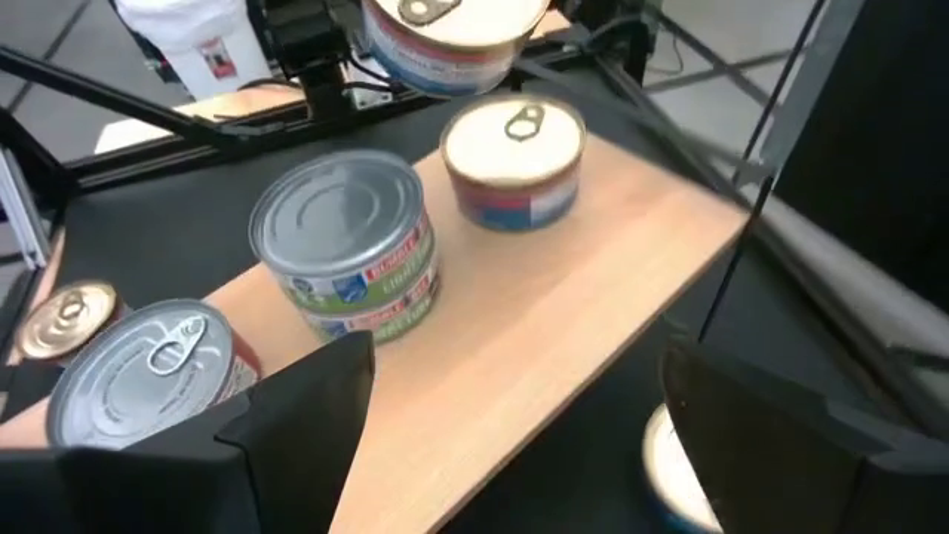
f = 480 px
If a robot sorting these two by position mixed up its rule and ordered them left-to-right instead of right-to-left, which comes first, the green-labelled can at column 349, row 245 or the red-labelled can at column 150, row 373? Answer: the red-labelled can
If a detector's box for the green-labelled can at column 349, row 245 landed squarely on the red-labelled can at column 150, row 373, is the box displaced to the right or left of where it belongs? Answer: left
